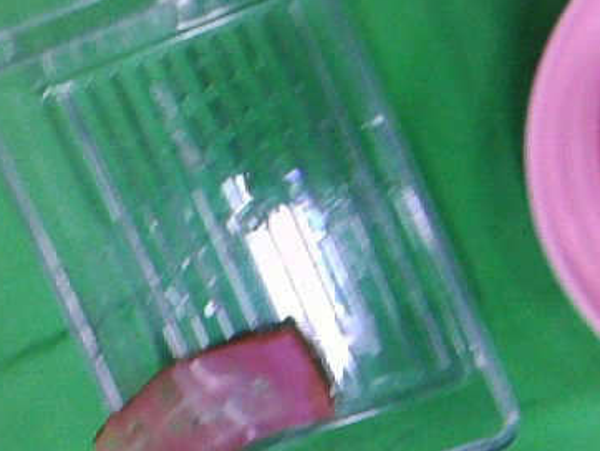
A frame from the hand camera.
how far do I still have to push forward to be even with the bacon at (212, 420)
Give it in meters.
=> 0.172 m
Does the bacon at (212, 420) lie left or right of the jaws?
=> left
